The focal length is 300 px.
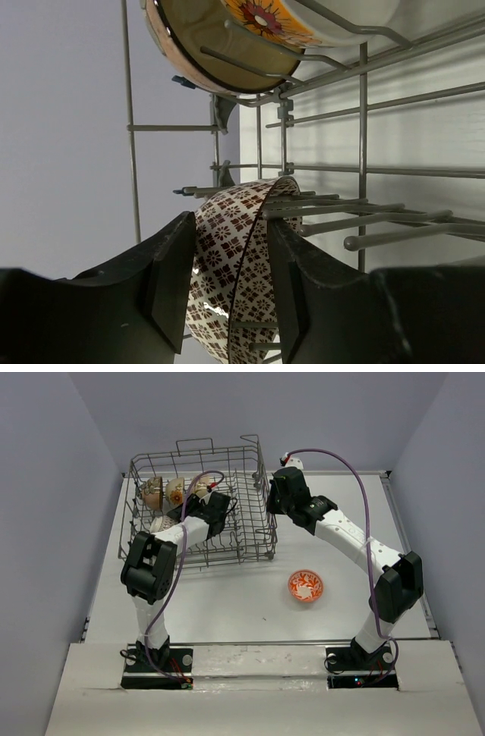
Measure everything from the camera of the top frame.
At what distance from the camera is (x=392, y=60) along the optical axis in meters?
0.173

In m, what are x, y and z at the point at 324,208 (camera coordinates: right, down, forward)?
(0.044, 0.012, 0.162)

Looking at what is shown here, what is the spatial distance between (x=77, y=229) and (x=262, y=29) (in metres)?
0.363

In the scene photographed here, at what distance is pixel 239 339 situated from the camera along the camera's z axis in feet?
0.610

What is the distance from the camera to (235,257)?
0.134 meters

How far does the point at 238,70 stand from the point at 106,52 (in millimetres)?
242

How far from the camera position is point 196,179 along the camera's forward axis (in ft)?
1.474

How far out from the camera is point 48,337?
0.040m

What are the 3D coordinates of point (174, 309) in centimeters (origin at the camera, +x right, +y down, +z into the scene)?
(-2.2, 3.9, 9.4)

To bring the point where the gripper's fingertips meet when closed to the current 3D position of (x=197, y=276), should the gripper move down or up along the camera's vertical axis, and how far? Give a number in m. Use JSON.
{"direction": "down", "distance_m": 0.027}

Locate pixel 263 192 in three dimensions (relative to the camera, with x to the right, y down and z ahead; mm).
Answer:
(10, 3, 154)

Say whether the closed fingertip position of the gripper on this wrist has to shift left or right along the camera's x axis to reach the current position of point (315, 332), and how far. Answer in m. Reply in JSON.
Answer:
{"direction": "right", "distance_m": 0.020}

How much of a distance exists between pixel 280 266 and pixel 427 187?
5.46 inches

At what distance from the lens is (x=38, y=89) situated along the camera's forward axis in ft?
1.119

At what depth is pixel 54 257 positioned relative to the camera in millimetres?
384

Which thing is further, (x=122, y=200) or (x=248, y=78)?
(x=122, y=200)

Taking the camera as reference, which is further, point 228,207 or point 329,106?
point 329,106

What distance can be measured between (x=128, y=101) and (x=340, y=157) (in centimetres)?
19.3

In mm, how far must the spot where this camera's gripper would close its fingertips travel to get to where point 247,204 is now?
10

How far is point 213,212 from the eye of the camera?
155mm

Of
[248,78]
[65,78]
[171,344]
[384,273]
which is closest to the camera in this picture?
[384,273]

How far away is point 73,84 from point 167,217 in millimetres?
211

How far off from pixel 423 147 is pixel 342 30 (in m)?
0.086

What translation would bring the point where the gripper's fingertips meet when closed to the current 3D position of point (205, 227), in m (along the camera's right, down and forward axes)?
(-0.014, 0.005, 0.001)

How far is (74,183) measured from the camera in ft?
1.236

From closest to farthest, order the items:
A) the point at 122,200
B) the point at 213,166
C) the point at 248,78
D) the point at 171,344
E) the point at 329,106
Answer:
the point at 171,344
the point at 248,78
the point at 329,106
the point at 213,166
the point at 122,200

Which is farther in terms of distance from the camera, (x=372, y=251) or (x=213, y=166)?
(x=213, y=166)
